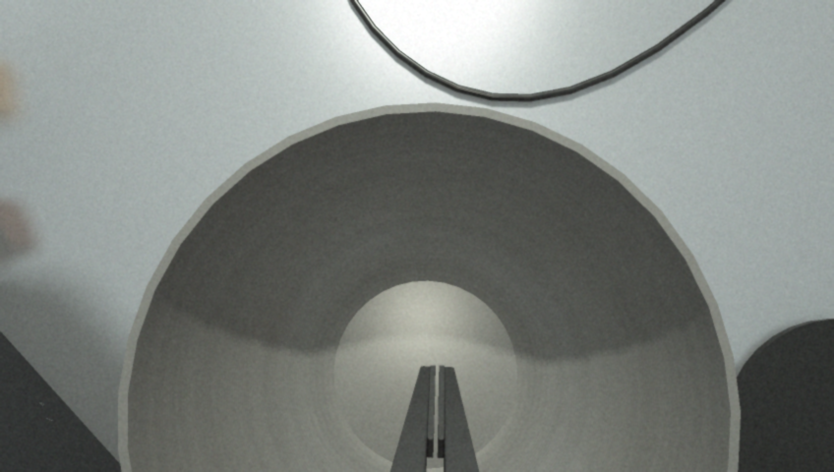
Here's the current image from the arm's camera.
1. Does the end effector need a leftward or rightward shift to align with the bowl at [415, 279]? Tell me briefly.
Pretty sure it's left.
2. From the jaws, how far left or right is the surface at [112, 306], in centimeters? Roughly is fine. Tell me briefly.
Should be 14 centimeters left.
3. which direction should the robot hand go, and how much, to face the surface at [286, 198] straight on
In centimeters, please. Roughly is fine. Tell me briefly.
The move is 6 centimeters left and 3 centimeters up.
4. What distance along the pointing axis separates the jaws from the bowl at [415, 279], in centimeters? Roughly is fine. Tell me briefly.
Roughly 8 centimeters ahead of the tips.
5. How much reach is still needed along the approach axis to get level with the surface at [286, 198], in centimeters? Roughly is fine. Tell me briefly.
Something like 6 centimeters.
